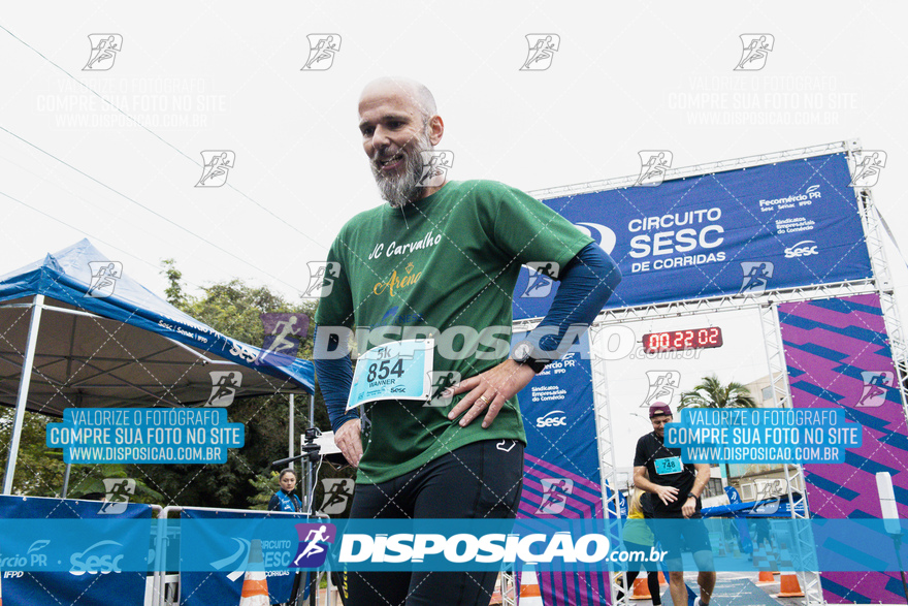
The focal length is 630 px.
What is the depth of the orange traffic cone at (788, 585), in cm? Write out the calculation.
Endpoints: (776, 595), (804, 595)
Real span ≈ 33.6 cm
Span in the image = 804 − 776 = 28 px
Distance = focal length × real span / span in the image = 630 × 33.6 / 28 = 756.0 cm
